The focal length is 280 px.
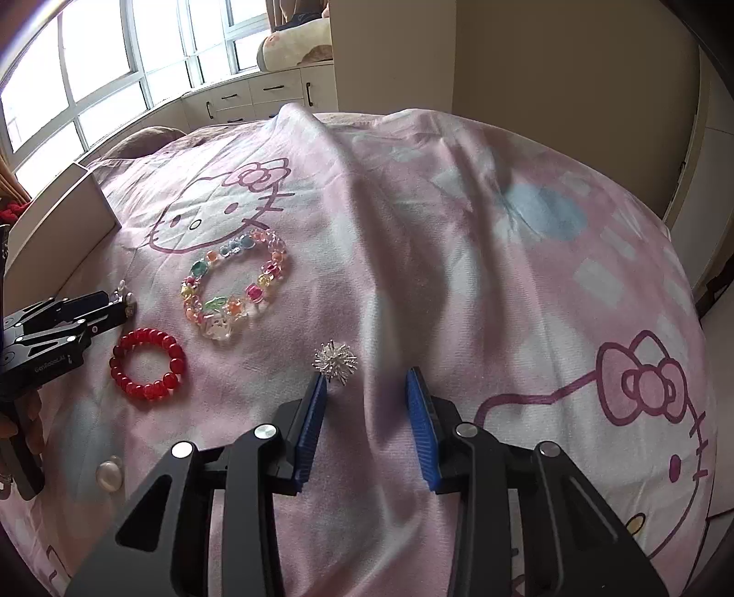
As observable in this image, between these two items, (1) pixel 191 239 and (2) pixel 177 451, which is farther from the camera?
(1) pixel 191 239

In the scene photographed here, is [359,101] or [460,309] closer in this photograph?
[460,309]

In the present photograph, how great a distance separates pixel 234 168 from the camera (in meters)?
0.261

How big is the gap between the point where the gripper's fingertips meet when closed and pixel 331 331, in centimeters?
3.2

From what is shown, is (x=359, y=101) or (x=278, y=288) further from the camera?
(x=359, y=101)

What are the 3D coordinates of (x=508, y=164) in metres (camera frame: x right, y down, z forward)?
(0.139, -0.139, 0.229)

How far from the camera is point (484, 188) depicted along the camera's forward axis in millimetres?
213

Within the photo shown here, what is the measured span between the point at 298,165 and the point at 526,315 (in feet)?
0.732

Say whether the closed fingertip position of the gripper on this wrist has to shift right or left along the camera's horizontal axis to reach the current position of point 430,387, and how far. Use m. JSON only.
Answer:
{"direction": "right", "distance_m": 0.026}

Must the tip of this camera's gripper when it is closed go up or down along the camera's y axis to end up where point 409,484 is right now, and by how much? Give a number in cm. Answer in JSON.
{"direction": "down", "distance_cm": 3.3}

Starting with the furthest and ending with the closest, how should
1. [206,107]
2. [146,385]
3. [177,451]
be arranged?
[206,107] → [146,385] → [177,451]

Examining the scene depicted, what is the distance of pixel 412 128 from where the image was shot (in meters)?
0.267

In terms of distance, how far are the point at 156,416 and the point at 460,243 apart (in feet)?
0.700

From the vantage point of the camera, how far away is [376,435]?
0.353ft

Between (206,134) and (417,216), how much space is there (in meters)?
0.508

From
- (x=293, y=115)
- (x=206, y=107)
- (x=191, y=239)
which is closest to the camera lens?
(x=191, y=239)

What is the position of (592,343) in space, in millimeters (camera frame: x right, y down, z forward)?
(120, 20, 114)

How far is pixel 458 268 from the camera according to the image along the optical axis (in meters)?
0.154

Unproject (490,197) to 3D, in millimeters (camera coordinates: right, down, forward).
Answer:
(103, -90, 207)

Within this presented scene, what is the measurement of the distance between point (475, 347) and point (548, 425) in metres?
0.053

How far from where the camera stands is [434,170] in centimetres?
22.0

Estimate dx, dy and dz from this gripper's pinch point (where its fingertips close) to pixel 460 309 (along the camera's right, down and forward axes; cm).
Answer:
(4.7, -3.5, 1.0)

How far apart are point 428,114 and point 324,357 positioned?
0.942 feet

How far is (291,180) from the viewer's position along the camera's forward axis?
0.219 metres

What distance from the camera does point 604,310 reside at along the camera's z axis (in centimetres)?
12.4

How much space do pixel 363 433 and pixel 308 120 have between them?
29.8cm

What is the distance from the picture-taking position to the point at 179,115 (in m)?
1.304
